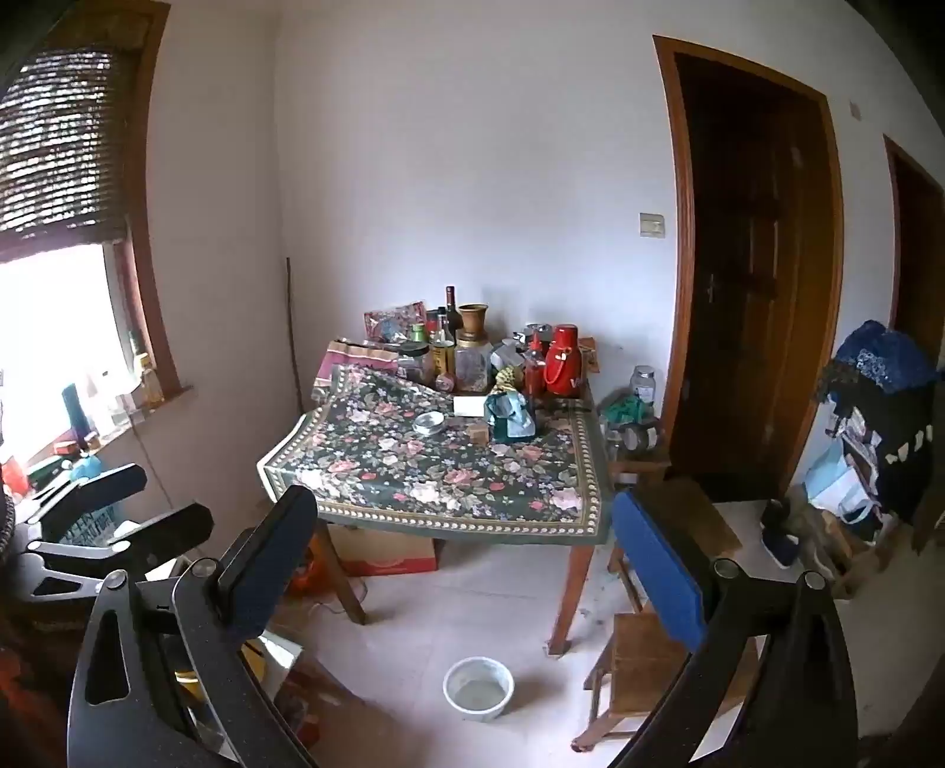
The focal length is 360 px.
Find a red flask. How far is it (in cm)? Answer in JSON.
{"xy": [562, 364], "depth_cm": 89.5}
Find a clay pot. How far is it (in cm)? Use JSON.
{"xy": [473, 313], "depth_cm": 95.8}
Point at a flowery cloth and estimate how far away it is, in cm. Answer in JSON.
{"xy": [372, 473], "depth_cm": 69.8}
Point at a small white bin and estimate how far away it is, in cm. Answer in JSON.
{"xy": [477, 683], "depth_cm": 80.0}
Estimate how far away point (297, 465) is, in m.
0.730
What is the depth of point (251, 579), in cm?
6.7
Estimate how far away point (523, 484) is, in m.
0.635
